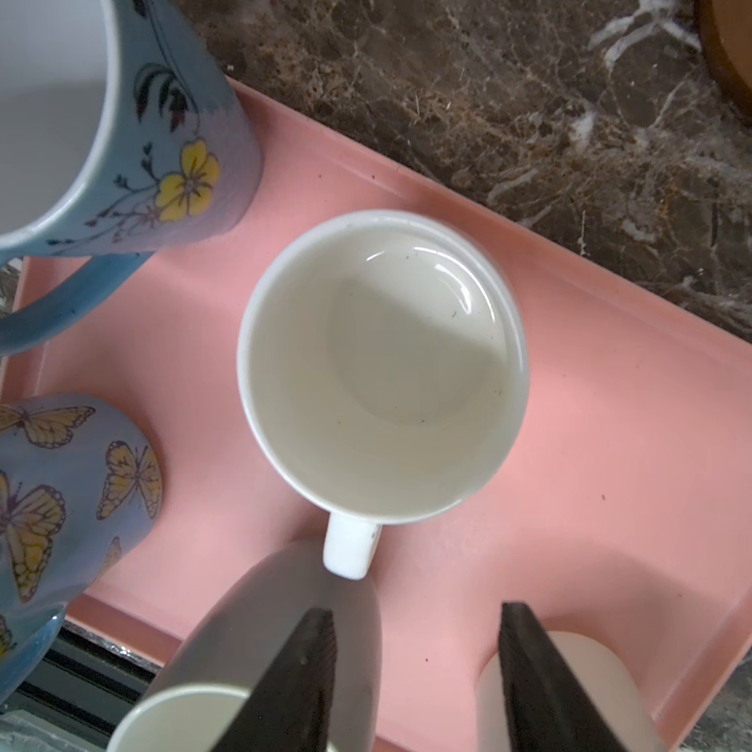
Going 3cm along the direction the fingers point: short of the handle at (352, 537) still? Yes.
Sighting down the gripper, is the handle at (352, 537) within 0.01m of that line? No.
